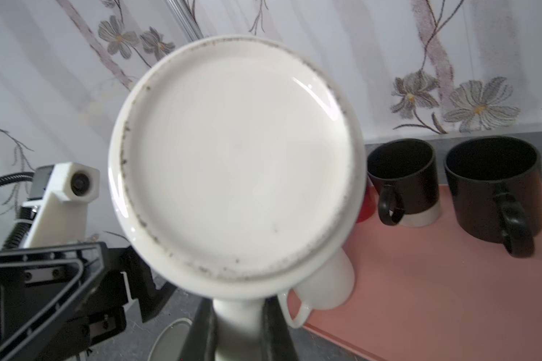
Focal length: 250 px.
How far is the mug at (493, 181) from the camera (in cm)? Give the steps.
Actual size: about 12.2 cm
Edges: (491, 137), (496, 242)
Size in the image = sqrt((496 - 491)^2 + (242 - 137)^2) = 105 px
Distance from the camera = focal length * actual size / size in the image = 250 * 12.2 / 105 = 29.0 cm
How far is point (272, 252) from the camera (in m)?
0.06
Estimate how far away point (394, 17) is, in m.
0.46
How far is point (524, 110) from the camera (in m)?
0.42
